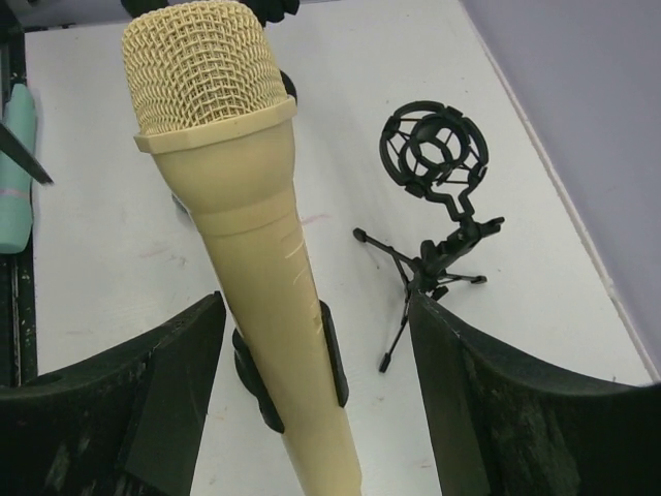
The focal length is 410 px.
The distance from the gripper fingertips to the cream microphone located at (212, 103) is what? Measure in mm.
76 mm.
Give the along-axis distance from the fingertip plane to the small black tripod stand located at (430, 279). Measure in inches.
6.8 in.
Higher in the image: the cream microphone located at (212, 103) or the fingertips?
The cream microphone located at (212, 103).
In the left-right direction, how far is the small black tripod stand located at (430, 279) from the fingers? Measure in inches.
4.4 in right.
